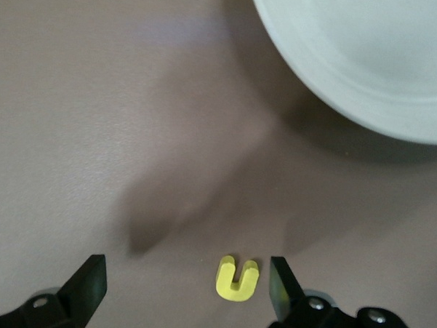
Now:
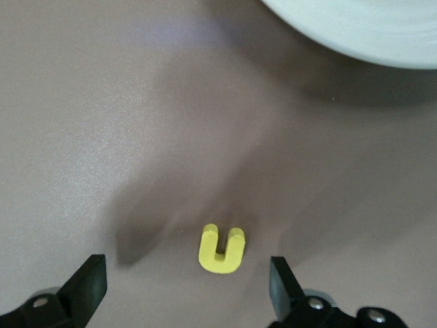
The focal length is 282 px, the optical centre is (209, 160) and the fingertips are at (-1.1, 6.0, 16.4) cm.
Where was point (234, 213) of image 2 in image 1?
[249, 247]
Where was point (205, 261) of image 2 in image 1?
[221, 289]
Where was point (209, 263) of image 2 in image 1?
[225, 291]
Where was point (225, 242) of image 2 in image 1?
[240, 272]
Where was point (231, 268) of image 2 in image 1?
[244, 297]
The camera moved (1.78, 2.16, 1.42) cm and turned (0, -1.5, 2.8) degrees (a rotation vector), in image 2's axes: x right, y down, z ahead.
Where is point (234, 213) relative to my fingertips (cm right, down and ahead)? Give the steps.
Match in image 1: (249, 247)
Lens distortion: small
Corrected for the turn = (249, 247) rotated by (0, 1.5, -2.8) degrees = (261, 245)
Disparity in y = 245 - 213 = 32 px
Pixels from centre = 245 - 160 = 85 px
Depth = (focal length · move down - pixels from centre · move ahead) / disparity = (282 · 2.16 - 85 · 1.42) / 32 = (609.12 - 120.7) / 32 = 488.42 / 32 = 15.3 cm
Right of the camera = (x - centre x) · depth / focal length = (234 - 209) · 15.3 / 282 = 1.4 cm
Down from the camera = (y - centre y) · depth / focal length = (213 - 160) · 15.3 / 282 = 2.9 cm
From the fingertips = (right, down, depth) - fingertips = (1.4, 2.9, 15.3) - (-1.1, 6.0, 16.4) = (2.5, -3.1, -1.1) cm
Between the fingers? no
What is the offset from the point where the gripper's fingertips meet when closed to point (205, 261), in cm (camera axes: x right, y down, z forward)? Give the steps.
Match in image 1: (221, 289)
Lens distortion: small
Corrected for the turn = (221, 289) rotated by (0, 1.5, -2.8) degrees = (235, 288)
Disparity in x = 235 - 205 = 30 px
Pixels from centre = 235 - 209 = 26 px
Depth = (focal length · move right - pixels from centre · move ahead) / disparity = (282 · 1.78 - 26 · 1.42) / 30 = (501.96 - 36.92) / 30 = 465.04 / 30 = 15.5 cm
Right of the camera = (x - centre x) · depth / focal length = (205 - 209) · 15.5 / 282 = -0.2 cm
Down from the camera = (y - centre y) · depth / focal length = (261 - 160) · 15.5 / 282 = 5.6 cm
From the fingertips = (right, down, depth) - fingertips = (-0.2, 5.6, 15.5) - (-1.1, 6.0, 16.4) = (0.9, -0.4, -0.9) cm
Between the fingers? yes
